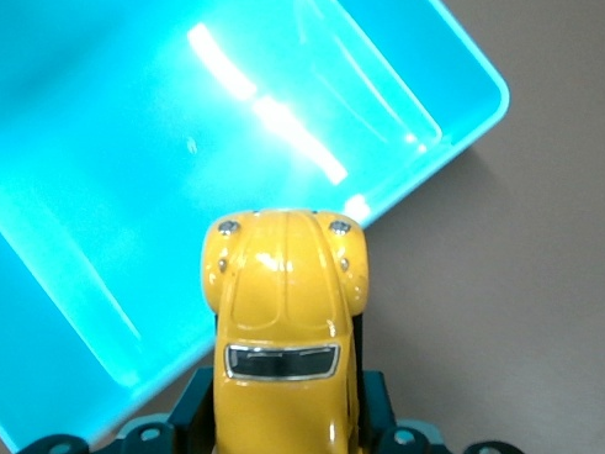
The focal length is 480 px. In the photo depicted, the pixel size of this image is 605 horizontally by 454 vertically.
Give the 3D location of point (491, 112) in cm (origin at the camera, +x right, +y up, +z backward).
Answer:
(10.0, 6.1, -25.0)

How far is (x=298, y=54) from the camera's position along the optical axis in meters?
0.350

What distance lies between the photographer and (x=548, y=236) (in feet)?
1.101

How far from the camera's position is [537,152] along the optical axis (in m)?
0.337

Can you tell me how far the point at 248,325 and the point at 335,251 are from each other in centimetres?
3.2

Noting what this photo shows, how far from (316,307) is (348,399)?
0.028 m

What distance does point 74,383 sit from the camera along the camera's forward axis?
32.0 centimetres

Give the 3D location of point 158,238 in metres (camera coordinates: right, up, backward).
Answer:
(-0.106, -0.009, -0.356)

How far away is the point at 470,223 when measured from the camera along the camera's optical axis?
13.37 inches

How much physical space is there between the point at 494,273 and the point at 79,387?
297 millimetres

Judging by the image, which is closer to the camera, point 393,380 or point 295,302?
point 295,302

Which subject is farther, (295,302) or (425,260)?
(425,260)

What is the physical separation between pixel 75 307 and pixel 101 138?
0.127 m

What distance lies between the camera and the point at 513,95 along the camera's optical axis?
1.110ft

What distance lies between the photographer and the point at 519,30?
13.32 inches

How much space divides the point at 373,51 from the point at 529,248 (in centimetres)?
18.1

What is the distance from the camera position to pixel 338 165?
1.137 ft

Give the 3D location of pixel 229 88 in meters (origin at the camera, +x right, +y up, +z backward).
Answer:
(-0.053, 0.102, -0.354)

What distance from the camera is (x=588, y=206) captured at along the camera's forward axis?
33.4cm

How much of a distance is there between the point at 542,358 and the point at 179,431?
299 millimetres

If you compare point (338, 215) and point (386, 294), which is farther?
point (386, 294)
